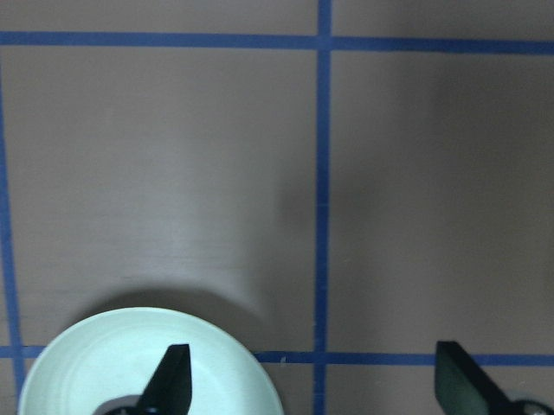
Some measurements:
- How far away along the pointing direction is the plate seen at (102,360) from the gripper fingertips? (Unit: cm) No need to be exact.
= 13
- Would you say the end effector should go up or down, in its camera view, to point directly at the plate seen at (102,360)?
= down
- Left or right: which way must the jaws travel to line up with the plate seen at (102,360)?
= left
